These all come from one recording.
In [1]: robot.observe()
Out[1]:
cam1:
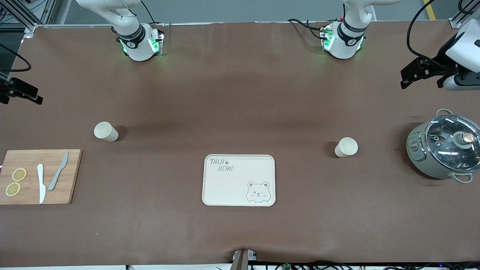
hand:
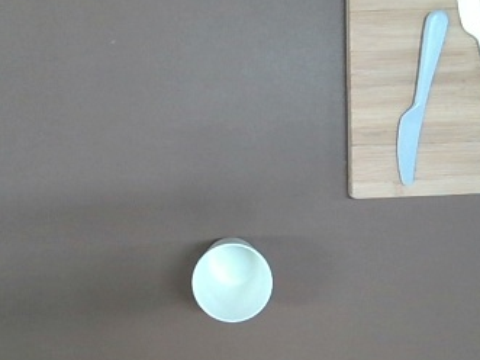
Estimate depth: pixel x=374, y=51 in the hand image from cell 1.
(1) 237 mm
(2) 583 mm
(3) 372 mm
(2) 583 mm
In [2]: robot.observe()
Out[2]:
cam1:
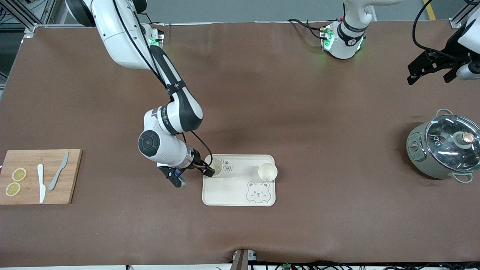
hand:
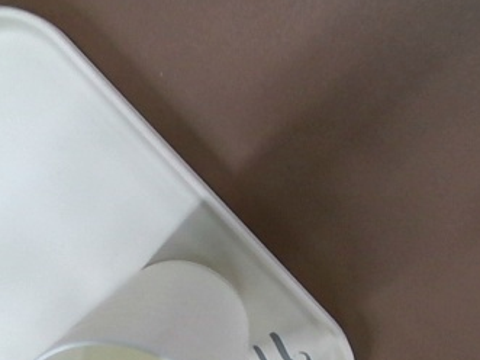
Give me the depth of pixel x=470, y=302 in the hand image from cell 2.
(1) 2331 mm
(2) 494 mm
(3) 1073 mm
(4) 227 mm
(4) 227 mm
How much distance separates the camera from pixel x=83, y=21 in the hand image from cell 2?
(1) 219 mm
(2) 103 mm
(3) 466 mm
(1) 219 mm
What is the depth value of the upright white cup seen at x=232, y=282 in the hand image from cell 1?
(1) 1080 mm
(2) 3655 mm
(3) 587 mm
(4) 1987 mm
(3) 587 mm
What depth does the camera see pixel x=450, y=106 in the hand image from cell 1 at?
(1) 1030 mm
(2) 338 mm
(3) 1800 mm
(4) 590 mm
(4) 590 mm
